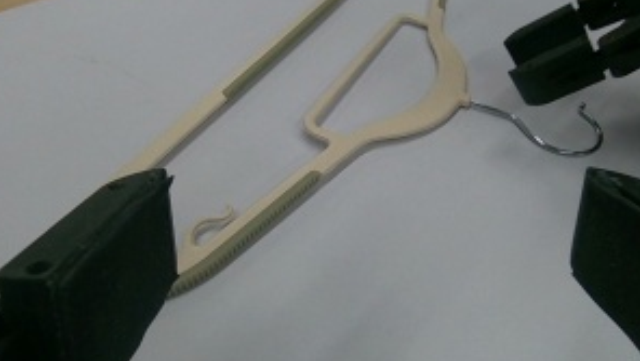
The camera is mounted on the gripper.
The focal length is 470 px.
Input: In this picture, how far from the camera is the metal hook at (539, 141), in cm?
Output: 25.9 cm
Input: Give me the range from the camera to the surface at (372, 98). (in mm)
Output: 281 mm
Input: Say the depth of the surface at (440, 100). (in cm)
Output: 27.7 cm
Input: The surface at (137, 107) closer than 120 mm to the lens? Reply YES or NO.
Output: NO
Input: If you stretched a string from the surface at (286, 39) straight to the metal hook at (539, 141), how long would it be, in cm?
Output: 17.0 cm
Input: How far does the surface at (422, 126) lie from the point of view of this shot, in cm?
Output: 26.1 cm
